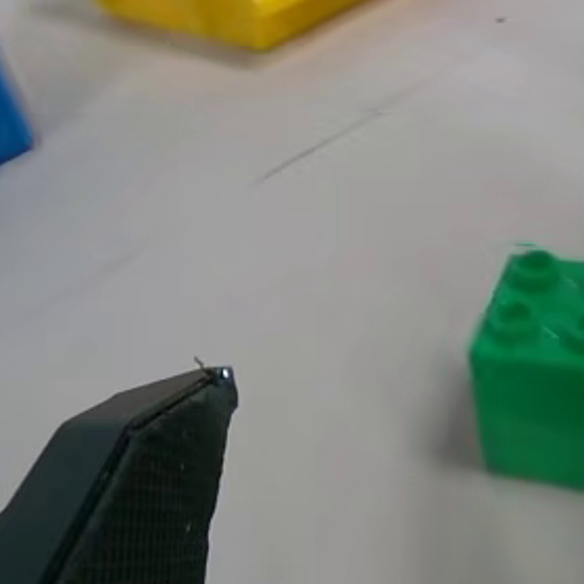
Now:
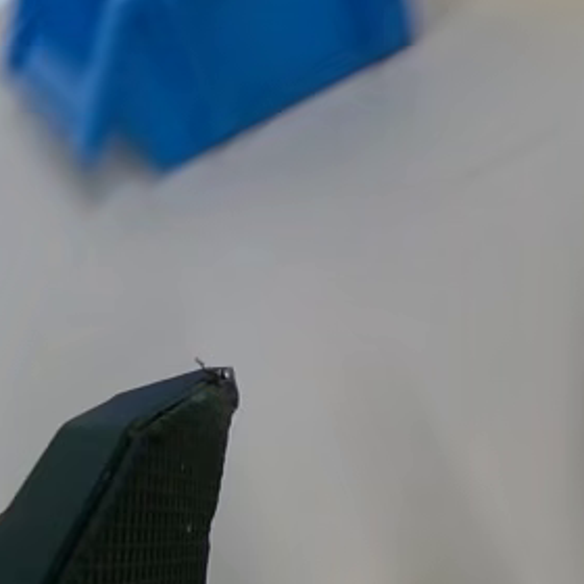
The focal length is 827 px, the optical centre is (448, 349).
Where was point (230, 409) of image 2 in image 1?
on the gripper
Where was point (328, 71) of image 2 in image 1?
out of view
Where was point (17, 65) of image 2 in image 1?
out of view
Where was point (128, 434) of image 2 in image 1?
on the gripper
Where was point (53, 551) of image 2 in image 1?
on the gripper
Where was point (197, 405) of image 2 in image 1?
on the gripper
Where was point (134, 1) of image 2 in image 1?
out of view
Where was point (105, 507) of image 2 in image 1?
on the gripper
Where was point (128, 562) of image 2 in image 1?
on the gripper
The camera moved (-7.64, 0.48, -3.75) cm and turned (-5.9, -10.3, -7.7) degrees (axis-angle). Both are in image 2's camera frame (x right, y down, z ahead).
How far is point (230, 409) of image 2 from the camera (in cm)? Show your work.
In image 1: it moves with the camera, so can't triangulate
Estimated depth ≈ 10.1 cm
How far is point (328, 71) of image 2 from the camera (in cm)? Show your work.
In image 1: out of view, so can't triangulate
Estimated depth ≈ 37.1 cm
